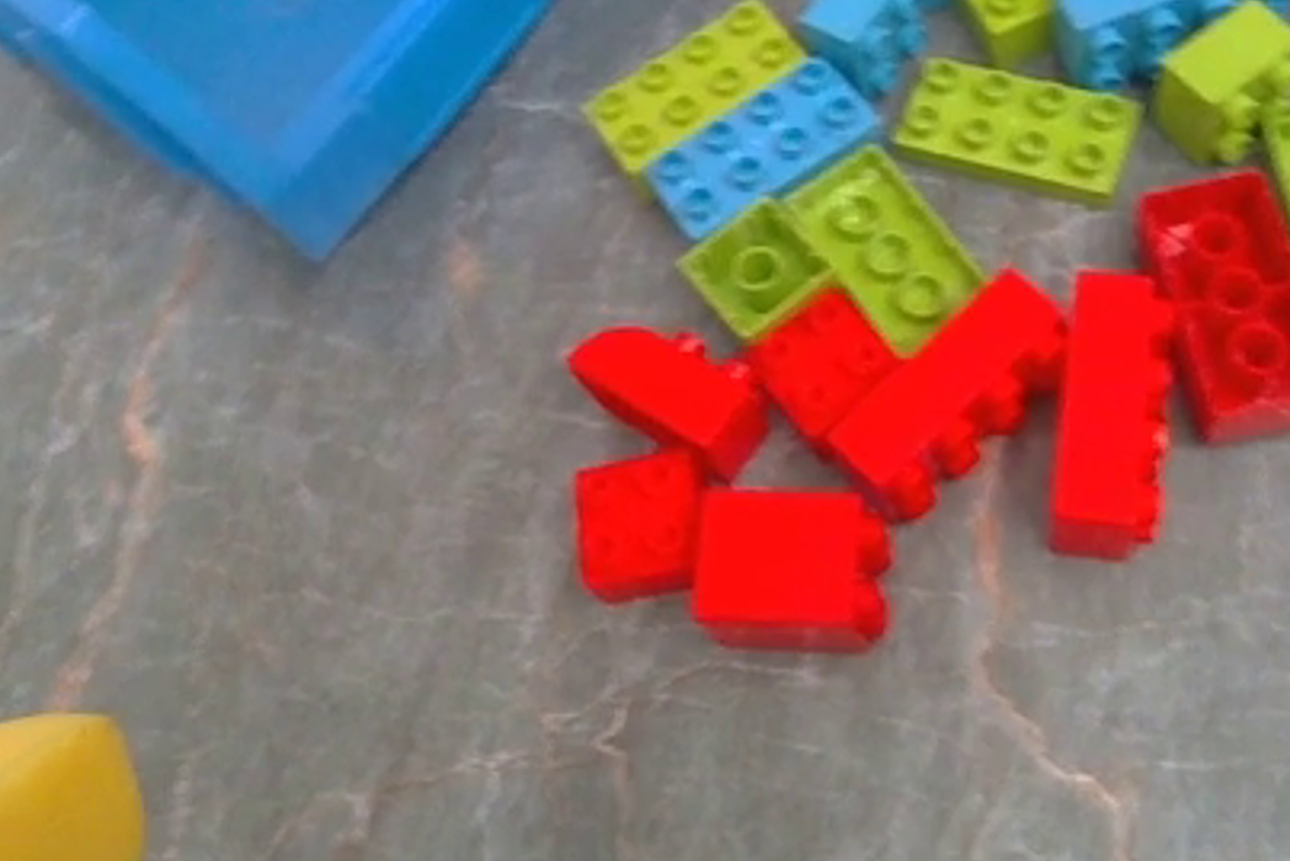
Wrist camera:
Q1. Would the horizontal pixel coordinate of the centre be larger than that of the yellow-green bricks at (1013, 126)?
A1. no

Q2. In top-left-origin pixel coordinates, is the y of the red bricks at (952, 404) minus the y of the yellow-green bricks at (1013, 126) negative or positive?
A2. positive

Q3. If each object's y is its pixel distance from the top edge of the image, which is nearer zero, the red bricks at (952, 404) or the yellow-green bricks at (1013, 126)?
A3. the yellow-green bricks

Q4. Stitching this image onto the right end of a panorama, would the red bricks at (952, 404) sit nearer the stitch line than the far edge?
A4. no

Q5. After spinning the image half a turn, is the red bricks at (952, 404) on the right-hand side?
A5. no

Q6. Would the centre of the photo get closer to the yellow-green bricks at (1013, 126) if the yellow-green bricks at (1013, 126) were nudged slightly leftward?
A6. yes

